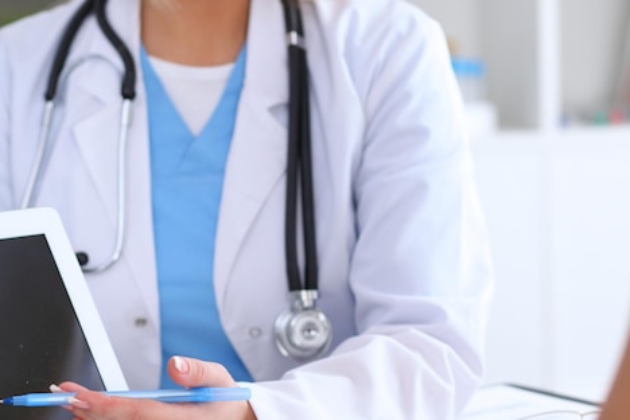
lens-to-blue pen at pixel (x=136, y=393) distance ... 1.2 m
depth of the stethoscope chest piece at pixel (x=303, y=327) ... 1.5 m
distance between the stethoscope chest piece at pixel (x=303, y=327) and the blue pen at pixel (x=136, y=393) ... 0.3 m
